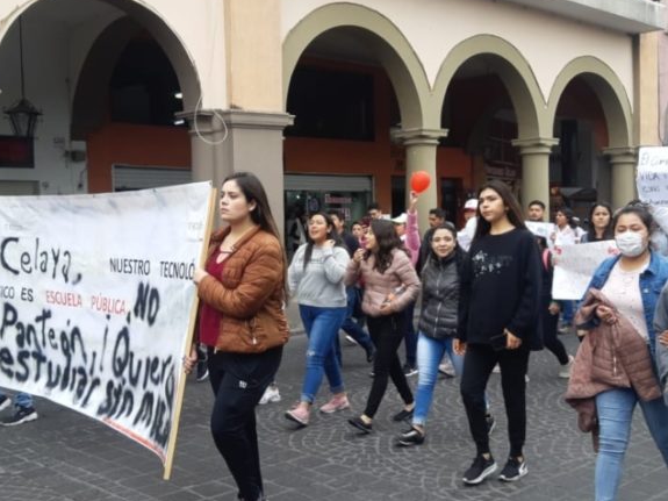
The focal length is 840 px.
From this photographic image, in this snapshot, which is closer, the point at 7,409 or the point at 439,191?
the point at 7,409

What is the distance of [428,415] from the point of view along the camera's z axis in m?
7.05

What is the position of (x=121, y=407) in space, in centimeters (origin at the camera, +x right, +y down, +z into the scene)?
(-125, 92, 490)

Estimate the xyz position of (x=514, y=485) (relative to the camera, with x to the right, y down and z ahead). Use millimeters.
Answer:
(1119, 1461, 5284)

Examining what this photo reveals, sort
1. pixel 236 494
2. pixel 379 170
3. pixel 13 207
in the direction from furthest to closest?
1. pixel 379 170
2. pixel 13 207
3. pixel 236 494

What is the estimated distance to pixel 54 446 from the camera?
619cm

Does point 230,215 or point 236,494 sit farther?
point 236,494

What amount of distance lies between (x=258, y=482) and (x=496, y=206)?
2149 mm

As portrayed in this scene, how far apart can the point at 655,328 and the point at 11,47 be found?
12.3 meters

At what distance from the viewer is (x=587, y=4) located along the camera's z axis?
16.5m

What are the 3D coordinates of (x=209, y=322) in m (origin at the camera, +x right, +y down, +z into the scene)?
(-0.65, 0.38, 4.38)

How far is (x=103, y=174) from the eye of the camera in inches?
583

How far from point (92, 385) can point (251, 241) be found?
171 cm

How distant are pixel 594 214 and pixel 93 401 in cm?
490

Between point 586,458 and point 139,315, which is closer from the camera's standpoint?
point 139,315

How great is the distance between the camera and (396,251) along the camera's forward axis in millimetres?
6807

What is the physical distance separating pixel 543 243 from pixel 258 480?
22.0 feet

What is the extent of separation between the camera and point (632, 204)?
4.74m

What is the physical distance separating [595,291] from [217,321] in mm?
1992

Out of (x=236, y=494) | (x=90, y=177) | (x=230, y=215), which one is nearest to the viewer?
(x=230, y=215)

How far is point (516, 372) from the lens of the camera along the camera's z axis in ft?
17.0

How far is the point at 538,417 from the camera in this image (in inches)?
278

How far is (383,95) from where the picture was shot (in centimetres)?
1993
